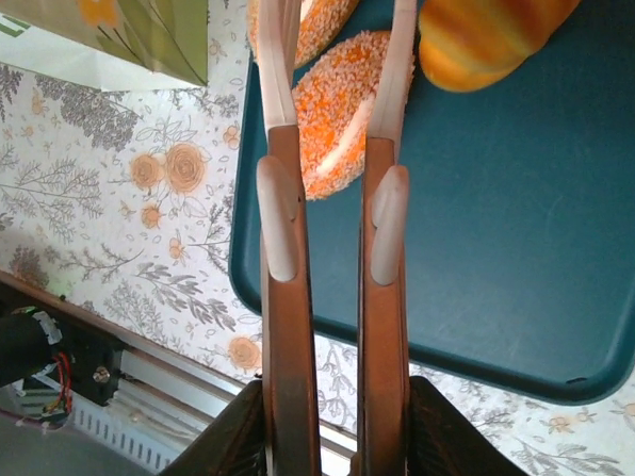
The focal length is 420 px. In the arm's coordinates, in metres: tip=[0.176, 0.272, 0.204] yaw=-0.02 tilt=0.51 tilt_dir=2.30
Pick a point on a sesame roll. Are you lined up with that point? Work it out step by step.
Sesame roll: at (332, 107)
Going straight down, the gripper lands at: (337, 398)
Error right in the image: about -0.049 m
Error up in the image: about 0.101 m
Image right, in the arm's axes = (cos(yaw), sin(yaw)) = (cos(-0.02), sin(-0.02)) = (1.000, -0.020)
Image up, in the arm's axes = (-sin(yaw), cos(yaw)) = (0.020, 1.000)
Move = error right * image right + error up * image up = -0.049 * (1.000, -0.020) + 0.101 * (0.020, 1.000) = (-0.047, 0.102) m
Goal = tip + move = (0.176, 0.272) + (-0.047, 0.102) = (0.129, 0.374) m
Distance to move = sqrt((-0.047)^2 + 0.102^2) = 0.112 m
Lined up (within 0.02 m)? 0.112 >= 0.02, so no
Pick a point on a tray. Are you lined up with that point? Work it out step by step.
Tray: at (519, 266)
Going straight down, the gripper lands at: (337, 398)
Error right in the image: about 0.048 m
Error up in the image: about 0.009 m
Image right, in the arm's axes = (cos(yaw), sin(yaw)) = (cos(-0.02), sin(-0.02)) = (1.000, -0.020)
Image up, in the arm's axes = (-sin(yaw), cos(yaw)) = (0.020, 1.000)
Move = error right * image right + error up * image up = 0.048 * (1.000, -0.020) + 0.009 * (0.020, 1.000) = (0.048, 0.008) m
Goal = tip + move = (0.176, 0.272) + (0.048, 0.008) = (0.224, 0.280) m
Distance to move = sqrt(0.048^2 + 0.008^2) = 0.049 m
Lined up (within 0.02 m)? 0.049 >= 0.02, so no
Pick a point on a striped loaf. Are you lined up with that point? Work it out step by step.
Striped loaf: at (487, 37)
Going straight down, the gripper lands at: (337, 398)
Error right in the image: about 0.028 m
Error up in the image: about 0.129 m
Image right, in the arm's axes = (cos(yaw), sin(yaw)) = (cos(-0.02), sin(-0.02)) = (1.000, -0.020)
Image up, in the arm's axes = (-sin(yaw), cos(yaw)) = (0.020, 1.000)
Move = error right * image right + error up * image up = 0.028 * (1.000, -0.020) + 0.129 * (0.020, 1.000) = (0.031, 0.128) m
Goal = tip + move = (0.176, 0.272) + (0.031, 0.128) = (0.207, 0.400) m
Distance to move = sqrt(0.031^2 + 0.128^2) = 0.132 m
Lined up (within 0.02 m)? 0.132 >= 0.02, so no
